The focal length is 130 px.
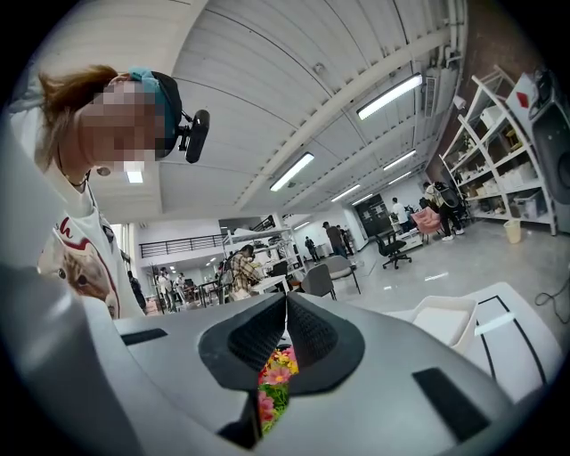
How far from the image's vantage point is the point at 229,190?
10.001 feet

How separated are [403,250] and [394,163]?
2.746 meters

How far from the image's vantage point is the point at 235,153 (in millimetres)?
2096

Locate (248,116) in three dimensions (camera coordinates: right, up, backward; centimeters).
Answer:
(-54.6, 152.9, -151.7)

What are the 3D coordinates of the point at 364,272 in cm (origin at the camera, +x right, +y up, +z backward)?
(198.0, -117.7, -306.4)

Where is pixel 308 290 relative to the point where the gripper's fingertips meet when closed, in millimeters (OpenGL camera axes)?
(278, -772, -1497)

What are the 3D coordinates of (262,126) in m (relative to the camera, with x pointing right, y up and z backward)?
(-0.386, 1.528, -1.770)

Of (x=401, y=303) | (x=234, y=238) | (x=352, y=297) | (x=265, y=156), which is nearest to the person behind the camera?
(x=401, y=303)

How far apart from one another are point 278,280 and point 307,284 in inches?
30.14

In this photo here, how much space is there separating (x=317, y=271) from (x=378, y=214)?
4509mm

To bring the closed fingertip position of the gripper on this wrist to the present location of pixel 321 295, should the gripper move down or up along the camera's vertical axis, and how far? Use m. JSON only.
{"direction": "down", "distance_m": 0.869}

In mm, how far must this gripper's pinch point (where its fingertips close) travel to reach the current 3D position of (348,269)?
2563

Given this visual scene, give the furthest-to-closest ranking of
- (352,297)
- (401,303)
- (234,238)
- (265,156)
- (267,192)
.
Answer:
(267,192) → (234,238) → (265,156) → (352,297) → (401,303)

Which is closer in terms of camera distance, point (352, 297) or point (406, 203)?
point (352, 297)

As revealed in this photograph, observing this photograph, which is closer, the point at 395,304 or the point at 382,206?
the point at 395,304

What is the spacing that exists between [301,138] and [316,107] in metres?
0.562

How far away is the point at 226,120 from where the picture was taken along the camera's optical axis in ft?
4.777

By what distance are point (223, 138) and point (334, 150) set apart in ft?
7.963

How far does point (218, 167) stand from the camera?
223.6 centimetres

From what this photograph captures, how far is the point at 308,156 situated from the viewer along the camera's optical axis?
2225mm

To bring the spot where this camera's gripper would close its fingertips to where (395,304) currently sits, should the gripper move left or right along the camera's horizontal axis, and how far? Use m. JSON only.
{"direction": "right", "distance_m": 1.446}

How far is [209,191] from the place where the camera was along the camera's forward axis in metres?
2.772

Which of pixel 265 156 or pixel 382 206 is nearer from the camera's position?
pixel 265 156

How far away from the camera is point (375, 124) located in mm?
2214

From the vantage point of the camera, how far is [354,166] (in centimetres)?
386.3

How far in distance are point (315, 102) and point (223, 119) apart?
4.483ft

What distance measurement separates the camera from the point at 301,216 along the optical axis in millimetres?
4746
